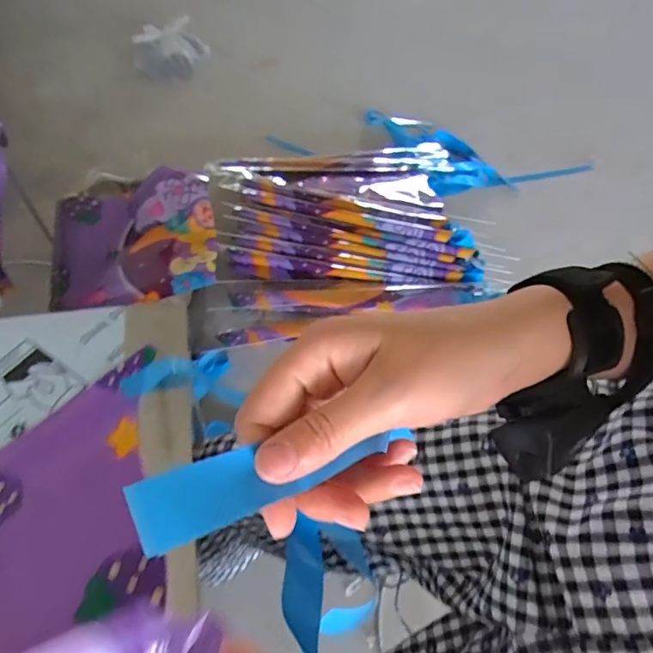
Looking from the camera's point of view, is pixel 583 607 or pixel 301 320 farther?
pixel 301 320

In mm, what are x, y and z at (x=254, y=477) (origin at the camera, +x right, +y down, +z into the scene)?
(-26, 55, 185)

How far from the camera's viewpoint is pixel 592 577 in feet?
1.016

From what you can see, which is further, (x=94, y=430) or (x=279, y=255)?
(x=279, y=255)

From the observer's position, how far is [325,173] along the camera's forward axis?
1.438 m

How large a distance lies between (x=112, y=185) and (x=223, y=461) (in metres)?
1.078

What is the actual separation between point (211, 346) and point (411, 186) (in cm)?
71.1

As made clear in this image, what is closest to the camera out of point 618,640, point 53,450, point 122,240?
point 618,640

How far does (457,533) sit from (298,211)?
909 millimetres

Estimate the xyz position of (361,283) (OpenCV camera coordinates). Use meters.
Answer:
(0.075, -0.091, 1.082)

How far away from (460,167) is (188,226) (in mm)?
889

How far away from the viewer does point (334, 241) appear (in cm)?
113.6

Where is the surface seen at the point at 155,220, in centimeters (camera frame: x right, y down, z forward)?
(-35.5, -22.0, 104.5)

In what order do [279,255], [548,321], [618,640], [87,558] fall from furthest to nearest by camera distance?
[279,255], [87,558], [618,640], [548,321]

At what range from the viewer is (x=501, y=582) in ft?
1.225

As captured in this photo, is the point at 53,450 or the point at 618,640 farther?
the point at 53,450

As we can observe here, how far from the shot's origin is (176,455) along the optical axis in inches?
18.63

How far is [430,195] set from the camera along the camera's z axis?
1.337 m

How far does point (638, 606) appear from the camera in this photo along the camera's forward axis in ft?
0.952

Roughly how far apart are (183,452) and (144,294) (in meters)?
0.480

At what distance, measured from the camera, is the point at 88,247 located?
0.953 meters

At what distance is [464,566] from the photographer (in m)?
0.429

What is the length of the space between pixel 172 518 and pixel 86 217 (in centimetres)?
95.7
